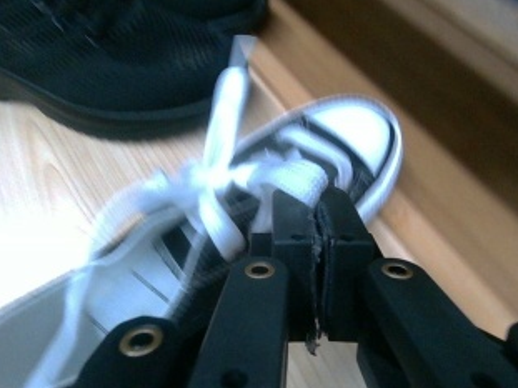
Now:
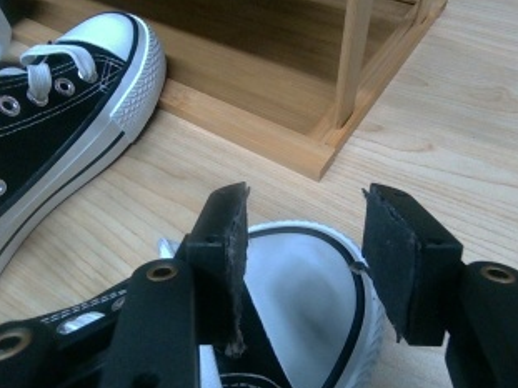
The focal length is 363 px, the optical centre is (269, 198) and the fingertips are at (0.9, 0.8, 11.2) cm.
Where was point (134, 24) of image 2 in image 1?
[391, 131]
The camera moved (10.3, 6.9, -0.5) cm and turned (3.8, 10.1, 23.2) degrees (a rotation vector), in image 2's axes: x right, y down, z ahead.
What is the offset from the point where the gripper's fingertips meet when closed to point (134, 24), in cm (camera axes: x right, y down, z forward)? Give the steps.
In image 1: (391, 131)
Lens distortion: small
Without the rotation = (391, 131) rotated by (-3.8, -10.1, -23.2) degrees = (294, 129)
Shift in x = 294 - 134 = 160 px
Pixels from centre = 294 - 269 = 25 px
Depth = (focal length · move right - pixels from centre · move ahead) / shift = (363 · 10.3 - 25 · (-0.5)) / 160 = (3738.9 - (-12.5)) / 160 = 3751.4 / 160 = 23.4 cm
Right of the camera ≈ -8.8 cm
Down from the camera ≈ -11.4 cm
Offset = (right, down, depth) - fingertips = (-8.8, -11.4, 23.4) - (0.9, 0.8, 11.2) = (-9.7, -12.2, 12.2) cm
Between the fingers? no
